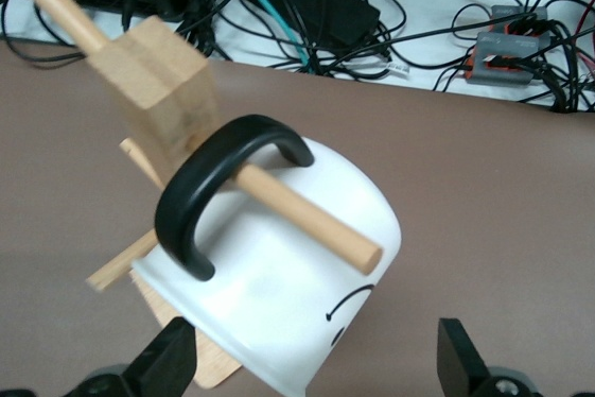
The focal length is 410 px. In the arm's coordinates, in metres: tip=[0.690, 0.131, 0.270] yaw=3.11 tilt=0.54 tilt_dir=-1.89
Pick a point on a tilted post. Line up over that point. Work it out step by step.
Tilted post: pixel (159, 85)
Spot straight below the gripper: (316, 340)
Error right in the picture ≈ -0.054 m
Error up in the picture ≈ 0.064 m
Picture right, in the arm's axes = (cos(yaw), sin(yaw)) = (cos(3.11), sin(3.11)) = (-1.000, 0.032)
Picture up, in the arm's axes = (-sin(yaw), cos(yaw)) = (-0.032, -1.000)
Move = error right × picture right + error up × picture up = -0.054 × (-1.000, 0.032) + 0.064 × (-0.032, -1.000) = (0.052, -0.066) m
New position = tip + move = (0.690, 0.131) + (0.052, -0.066) = (0.742, 0.065) m
Distance to move = √(0.052² + (-0.066)²) = 0.084 m
Already lined up (within 0.02 m)? 0.084 ≥ 0.02, so no
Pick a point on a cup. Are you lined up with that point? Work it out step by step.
Cup: pixel (285, 286)
Spot straight below the gripper: (316, 340)
Error right in the picture ≈ -0.014 m
Error up in the picture ≈ 0.019 m
Picture right, in the arm's axes = (cos(yaw), sin(yaw)) = (cos(3.11), sin(3.11)) = (-1.000, 0.032)
Picture up, in the arm's axes = (-sin(yaw), cos(yaw)) = (-0.032, -1.000)
Move = error right × picture right + error up × picture up = -0.014 × (-1.000, 0.032) + 0.019 × (-0.032, -1.000) = (0.013, -0.019) m
New position = tip + move = (0.690, 0.131) + (0.013, -0.019) = (0.703, 0.112) m
Distance to move = √(0.013² + (-0.019)²) = 0.023 m
Lined up (within 0.02 m)? 0.023 ≥ 0.02, so no
